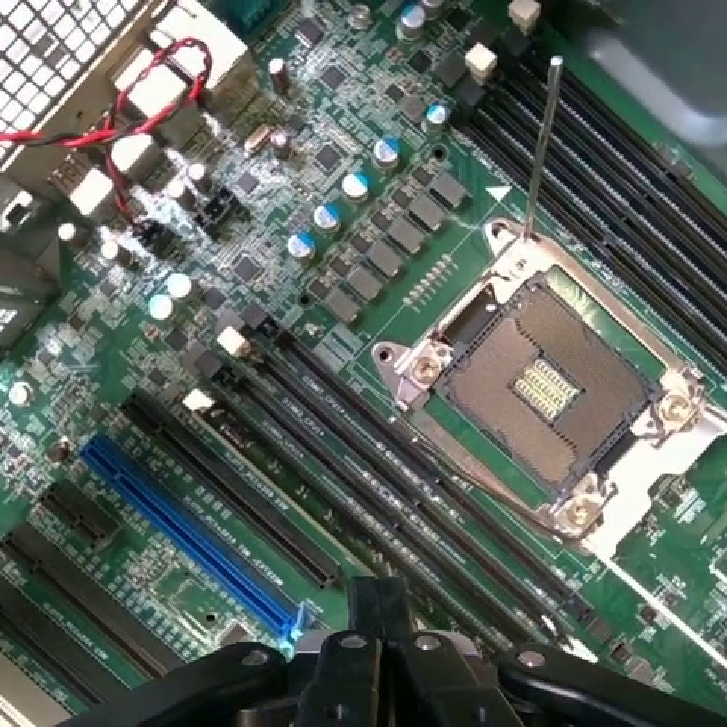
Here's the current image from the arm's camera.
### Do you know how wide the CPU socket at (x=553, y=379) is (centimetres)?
About 8.7 centimetres.

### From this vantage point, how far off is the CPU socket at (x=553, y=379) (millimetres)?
About 201 millimetres.

